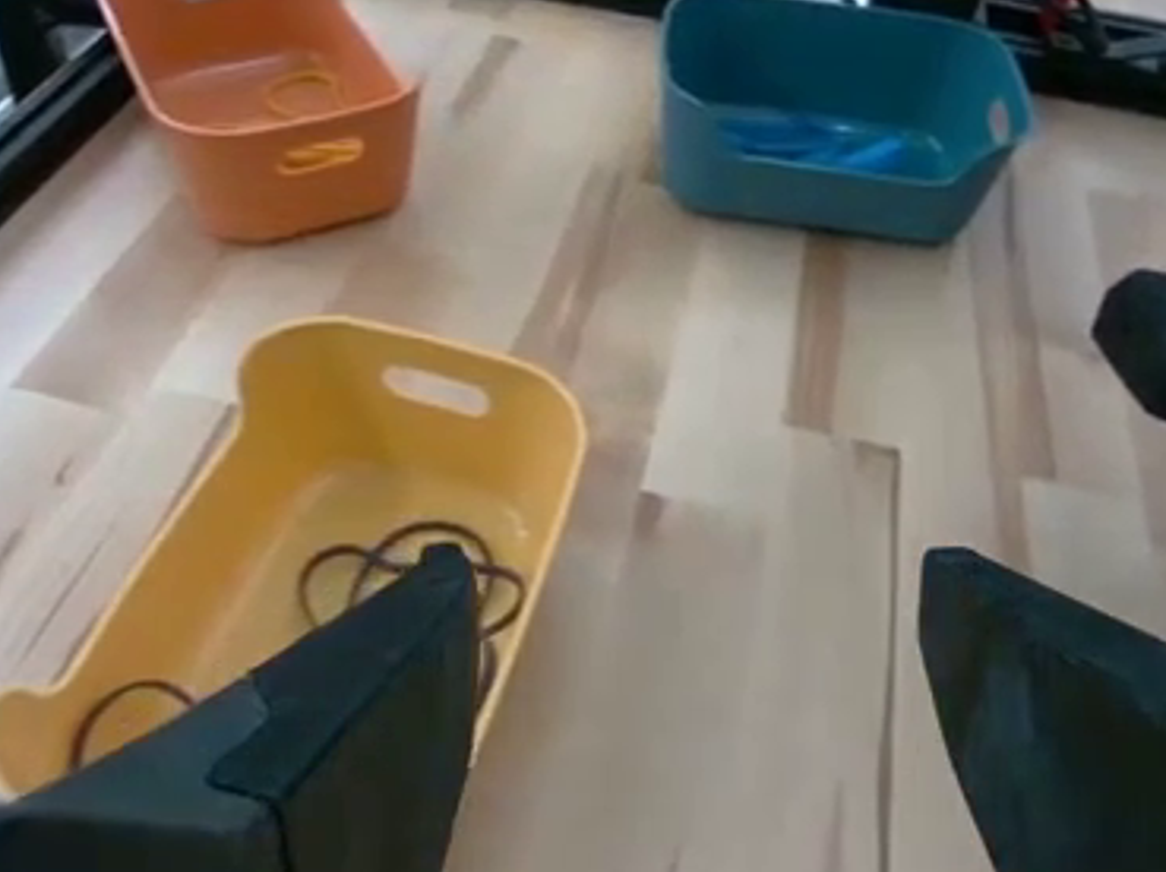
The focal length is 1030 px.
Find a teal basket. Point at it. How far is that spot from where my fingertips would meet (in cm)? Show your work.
Where the fingertips would meet: at (707, 590), depth ≈ 11.0 cm
Teal basket: at (845, 118), depth ≈ 49.3 cm
Forward = object depth − fingertip depth = 49.3 − 11.0 = 38.3 cm
Right of the fingertips ≈ 10.2 cm
Down from the fingertips ≈ -16.0 cm
Straight-line distance = √(forward² + right² + down²) = √(38.3² + 10.2² + (-16.0)²) = 42.7 cm
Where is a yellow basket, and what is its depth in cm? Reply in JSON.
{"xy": [402, 428], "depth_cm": 32.1}
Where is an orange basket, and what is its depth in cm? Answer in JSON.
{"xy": [263, 159], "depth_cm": 37.1}
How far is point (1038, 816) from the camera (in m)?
0.083
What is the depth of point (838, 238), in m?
0.445
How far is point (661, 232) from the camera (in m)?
0.437
